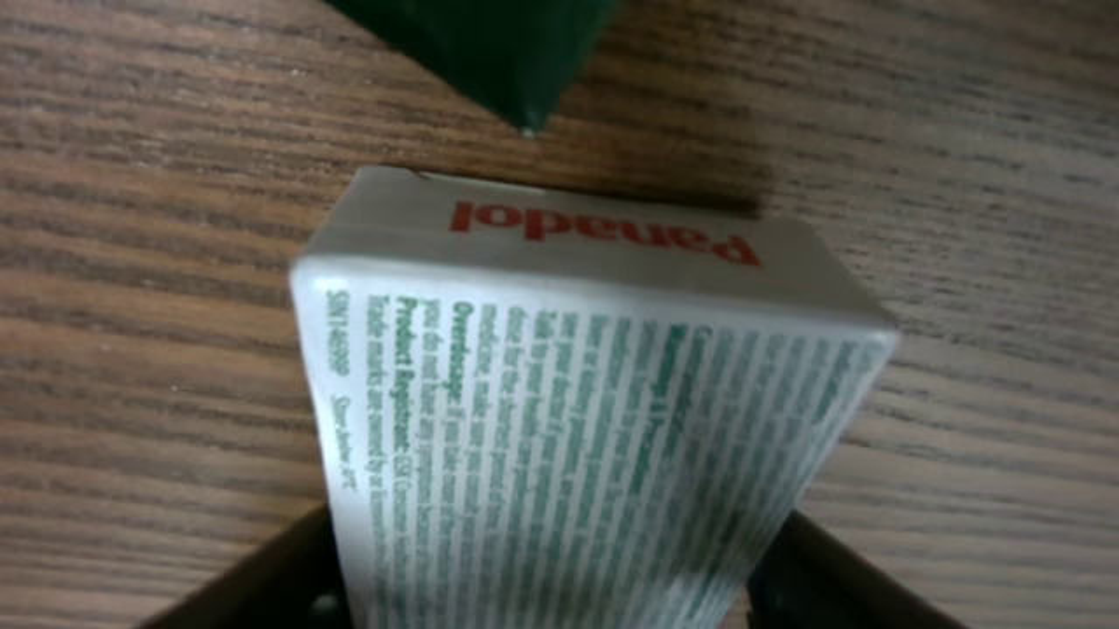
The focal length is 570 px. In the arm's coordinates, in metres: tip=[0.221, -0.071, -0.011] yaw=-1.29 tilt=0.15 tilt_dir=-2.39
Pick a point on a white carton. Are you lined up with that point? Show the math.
White carton: at (597, 360)
Spot straight below the gripper: (555, 516)
Error right in the image ≈ 0.002 m
Error up in the image ≈ 0.047 m
Image right, in the arm's axes = (cos(yaw), sin(yaw)) = (cos(-1.29), sin(-1.29)) = (0.277, -0.961)
Image up, in the arm's axes = (-sin(yaw), cos(yaw)) = (0.961, 0.277)
Move = error right · image right + error up · image up = 0.002 · (0.277, -0.961) + 0.047 · (0.961, 0.277) = (0.046, 0.011) m
Goal = tip + move = (0.221, -0.071) + (0.046, 0.011) = (0.267, -0.060) m
Length of the move = √(0.046² + 0.011²) = 0.047 m
Lined up (within 0.02 m)? 0.047 ≥ 0.02, so no
